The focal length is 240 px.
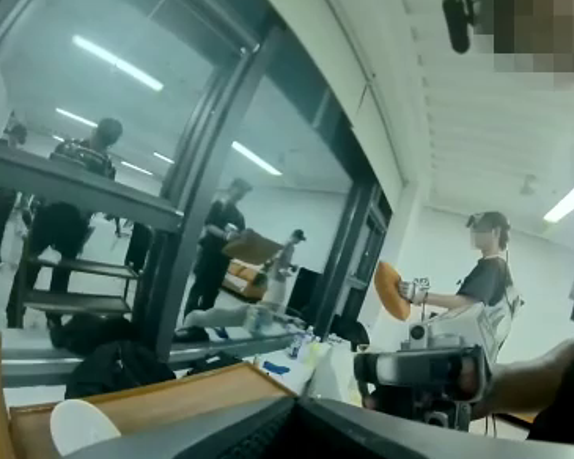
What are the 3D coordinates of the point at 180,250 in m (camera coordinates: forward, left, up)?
(0.861, 0.406, -0.069)

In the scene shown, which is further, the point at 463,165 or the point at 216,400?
the point at 463,165

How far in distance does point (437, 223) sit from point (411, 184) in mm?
1150

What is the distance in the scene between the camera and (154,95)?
0.818 m

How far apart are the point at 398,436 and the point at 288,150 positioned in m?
1.881

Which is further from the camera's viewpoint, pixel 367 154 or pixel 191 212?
pixel 367 154

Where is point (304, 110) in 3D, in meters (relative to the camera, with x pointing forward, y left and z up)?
(1.759, -0.125, 0.893)

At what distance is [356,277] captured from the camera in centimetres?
285.9

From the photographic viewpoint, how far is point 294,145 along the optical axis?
184.9 cm

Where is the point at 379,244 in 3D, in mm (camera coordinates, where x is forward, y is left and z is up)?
(3144, -1270, -174)

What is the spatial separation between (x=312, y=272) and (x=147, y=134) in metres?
1.865

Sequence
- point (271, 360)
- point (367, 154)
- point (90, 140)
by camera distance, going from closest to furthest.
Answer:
point (90, 140)
point (271, 360)
point (367, 154)

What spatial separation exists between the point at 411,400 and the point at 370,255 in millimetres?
3043

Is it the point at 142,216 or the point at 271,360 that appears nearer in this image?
the point at 142,216

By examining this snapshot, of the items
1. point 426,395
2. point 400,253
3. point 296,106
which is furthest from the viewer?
point 400,253

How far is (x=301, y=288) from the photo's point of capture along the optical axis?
2223mm

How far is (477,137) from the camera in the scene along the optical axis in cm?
221.9

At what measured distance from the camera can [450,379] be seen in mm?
175

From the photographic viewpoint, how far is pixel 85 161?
62.2 centimetres

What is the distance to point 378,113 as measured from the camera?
2.108 m

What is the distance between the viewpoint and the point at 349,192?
8.411 feet

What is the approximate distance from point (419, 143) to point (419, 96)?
0.625m

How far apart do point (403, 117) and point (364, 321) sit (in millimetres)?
2412
